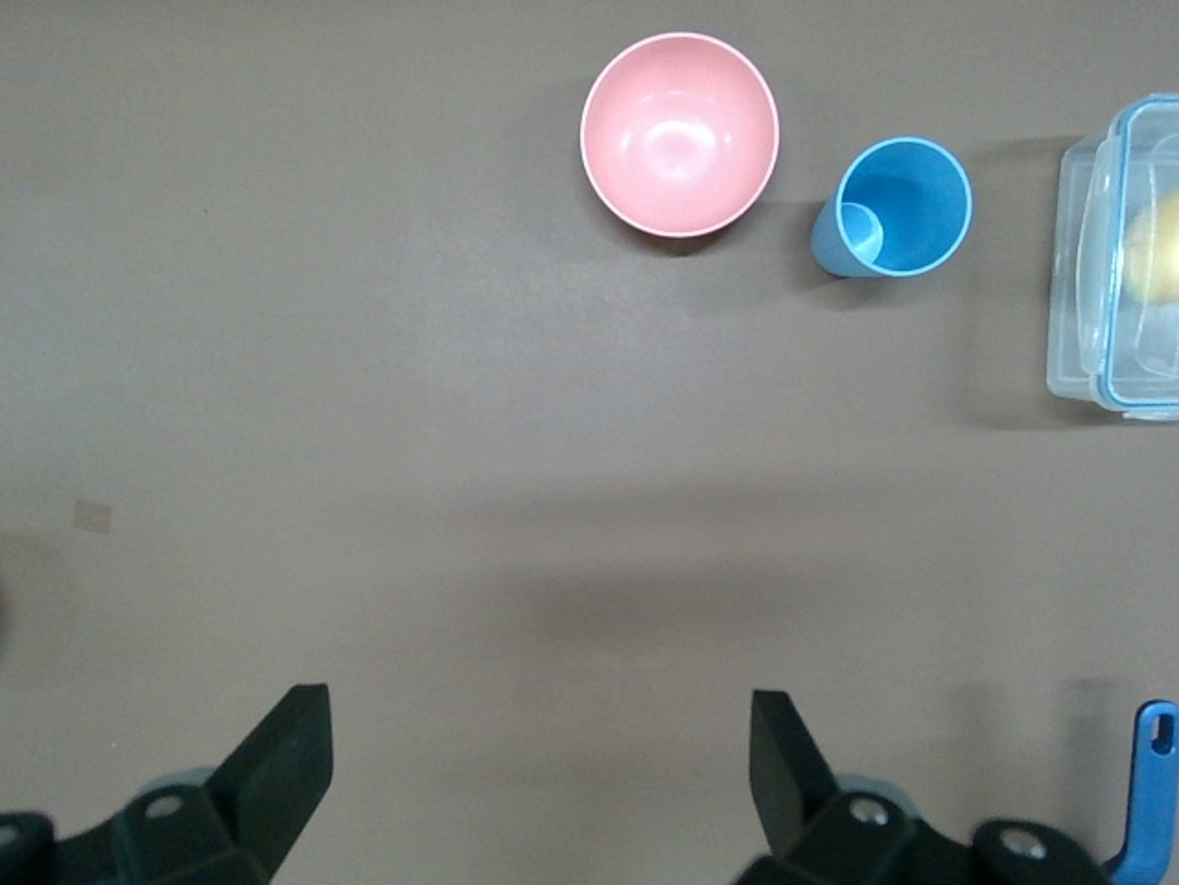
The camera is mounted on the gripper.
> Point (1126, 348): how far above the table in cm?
roughly 5.8 cm
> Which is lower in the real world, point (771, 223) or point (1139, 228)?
point (771, 223)
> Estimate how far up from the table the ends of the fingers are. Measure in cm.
roughly 39.9 cm
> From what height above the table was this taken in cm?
roughly 55.6 cm
